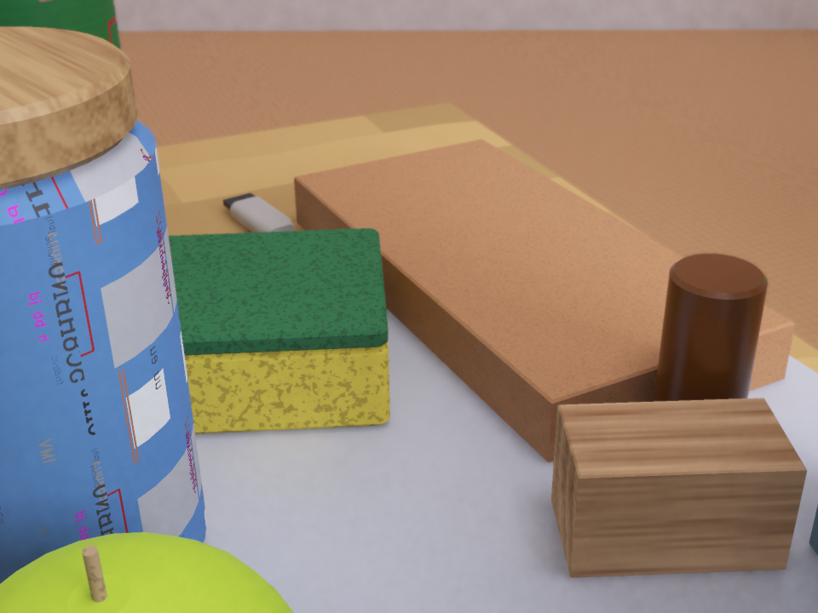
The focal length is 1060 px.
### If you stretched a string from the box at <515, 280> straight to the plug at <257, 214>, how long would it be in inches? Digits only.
5.6

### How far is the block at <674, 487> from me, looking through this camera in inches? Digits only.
10.2

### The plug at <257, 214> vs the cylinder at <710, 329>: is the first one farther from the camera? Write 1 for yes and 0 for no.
1

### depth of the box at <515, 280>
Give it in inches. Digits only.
14.5

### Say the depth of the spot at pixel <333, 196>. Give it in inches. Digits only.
17.1

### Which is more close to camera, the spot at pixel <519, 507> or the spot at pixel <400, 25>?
spot at pixel <519, 507>

